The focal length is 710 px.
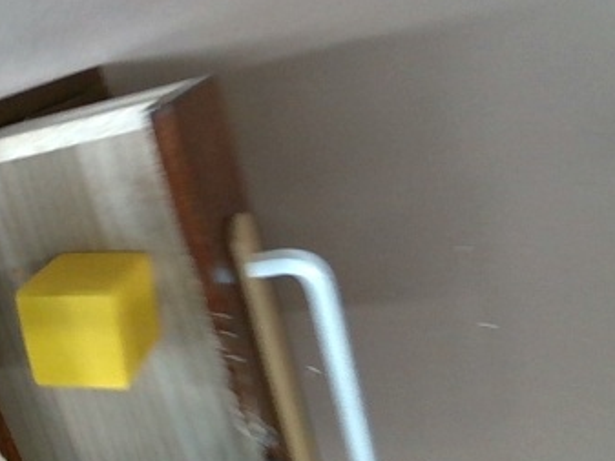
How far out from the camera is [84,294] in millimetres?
293

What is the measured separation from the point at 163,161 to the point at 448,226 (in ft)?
0.78

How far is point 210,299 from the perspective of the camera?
27.3 cm

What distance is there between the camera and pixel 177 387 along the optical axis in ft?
1.15

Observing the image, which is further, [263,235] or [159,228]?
[263,235]

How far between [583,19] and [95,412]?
1.093ft

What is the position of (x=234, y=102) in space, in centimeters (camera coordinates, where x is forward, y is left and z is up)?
(43.9, 4.6, 8.0)

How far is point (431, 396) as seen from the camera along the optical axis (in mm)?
492

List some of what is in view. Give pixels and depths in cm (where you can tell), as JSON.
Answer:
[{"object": "block", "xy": [86, 319], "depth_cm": 29.3}, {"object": "handle", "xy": [331, 370]}]

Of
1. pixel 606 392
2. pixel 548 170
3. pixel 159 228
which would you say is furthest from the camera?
pixel 606 392

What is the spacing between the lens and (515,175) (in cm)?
42.8

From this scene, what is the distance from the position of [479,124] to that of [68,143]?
24.5 cm

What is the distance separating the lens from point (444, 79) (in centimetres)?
41.5

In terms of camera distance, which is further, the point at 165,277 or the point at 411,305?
the point at 411,305

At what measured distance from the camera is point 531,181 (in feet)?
1.40

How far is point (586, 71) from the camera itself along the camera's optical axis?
0.40 meters

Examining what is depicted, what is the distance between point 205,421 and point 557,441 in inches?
10.15

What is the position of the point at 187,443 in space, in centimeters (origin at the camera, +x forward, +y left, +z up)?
(36.0, 6.2, -11.0)
